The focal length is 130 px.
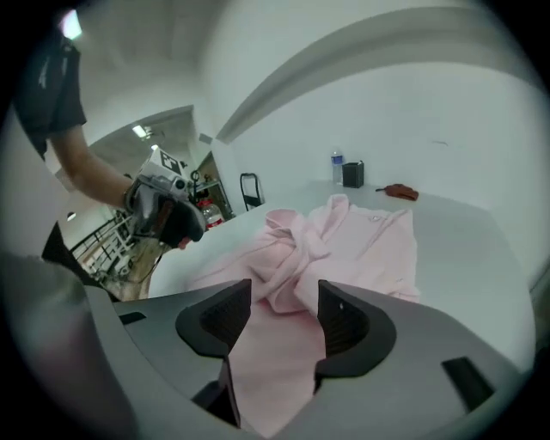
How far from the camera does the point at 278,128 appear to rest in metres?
0.909

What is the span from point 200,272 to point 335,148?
855 mm

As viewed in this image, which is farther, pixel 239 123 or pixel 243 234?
pixel 239 123

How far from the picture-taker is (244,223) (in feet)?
1.707

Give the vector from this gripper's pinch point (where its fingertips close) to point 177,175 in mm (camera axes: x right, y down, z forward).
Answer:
(-185, -135, 96)

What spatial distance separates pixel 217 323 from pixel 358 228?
380 mm

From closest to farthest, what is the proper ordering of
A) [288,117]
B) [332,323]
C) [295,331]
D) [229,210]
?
[332,323] < [295,331] < [288,117] < [229,210]

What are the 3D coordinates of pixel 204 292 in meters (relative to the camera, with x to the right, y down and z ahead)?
(-0.043, 0.043, 0.064)

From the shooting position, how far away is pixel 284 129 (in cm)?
87.5

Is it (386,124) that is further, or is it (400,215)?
(386,124)

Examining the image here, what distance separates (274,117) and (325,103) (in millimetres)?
462

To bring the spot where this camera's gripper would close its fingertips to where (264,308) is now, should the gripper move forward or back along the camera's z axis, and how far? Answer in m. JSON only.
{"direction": "forward", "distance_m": 0.091}

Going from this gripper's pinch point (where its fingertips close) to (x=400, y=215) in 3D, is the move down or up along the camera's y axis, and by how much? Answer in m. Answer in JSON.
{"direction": "up", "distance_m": 0.065}

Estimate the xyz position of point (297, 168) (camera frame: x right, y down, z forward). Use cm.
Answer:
(14.5, -39.0, 96.7)

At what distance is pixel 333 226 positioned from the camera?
0.365m

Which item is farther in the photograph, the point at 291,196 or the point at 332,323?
the point at 291,196

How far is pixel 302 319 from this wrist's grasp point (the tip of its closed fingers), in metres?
0.129

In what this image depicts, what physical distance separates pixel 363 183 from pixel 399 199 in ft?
0.786

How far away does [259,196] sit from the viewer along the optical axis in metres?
1.579

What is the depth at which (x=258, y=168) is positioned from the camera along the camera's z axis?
141.1 cm

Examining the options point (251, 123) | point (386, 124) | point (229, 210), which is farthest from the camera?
point (229, 210)

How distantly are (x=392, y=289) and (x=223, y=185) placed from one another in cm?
242.7

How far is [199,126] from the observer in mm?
1515

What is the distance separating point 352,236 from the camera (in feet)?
1.017

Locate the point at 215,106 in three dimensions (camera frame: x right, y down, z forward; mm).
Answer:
(-805, -1426, 1234)

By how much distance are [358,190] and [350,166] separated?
128mm

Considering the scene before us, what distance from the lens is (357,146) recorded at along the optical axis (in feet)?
1.857
